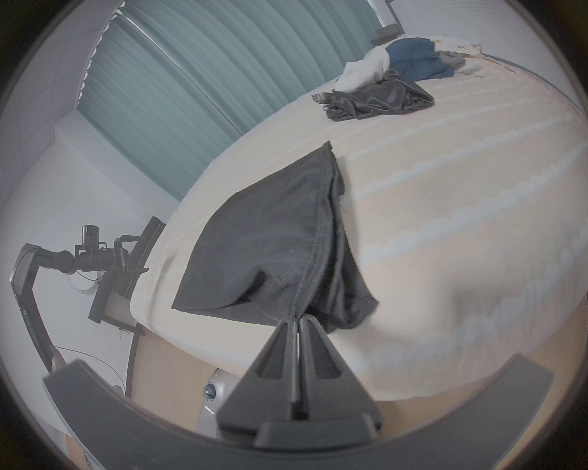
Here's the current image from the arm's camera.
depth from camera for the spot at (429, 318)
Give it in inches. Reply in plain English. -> The spot at (429, 318) sits about 2.9 inches away.
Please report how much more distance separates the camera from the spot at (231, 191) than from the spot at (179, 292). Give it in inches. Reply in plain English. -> About 6.8 inches further away.
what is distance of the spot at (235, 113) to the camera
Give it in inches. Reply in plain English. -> 51.1 inches from the camera.
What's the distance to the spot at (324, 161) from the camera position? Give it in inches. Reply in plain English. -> I'd estimate 6.8 inches.
